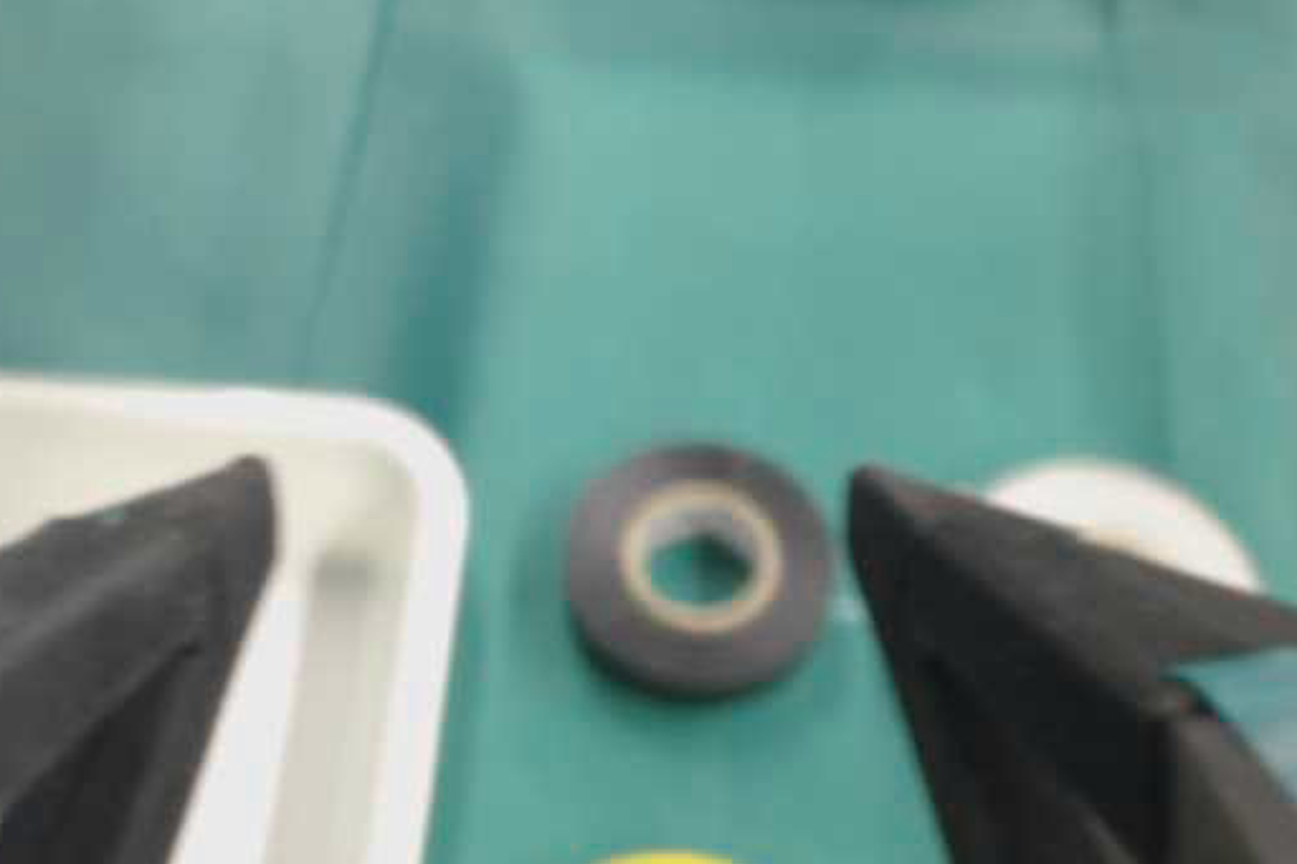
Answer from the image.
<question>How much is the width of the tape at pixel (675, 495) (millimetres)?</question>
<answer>Best guess: 65 millimetres.</answer>
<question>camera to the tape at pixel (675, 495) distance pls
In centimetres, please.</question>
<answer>40.3 centimetres from the camera.</answer>
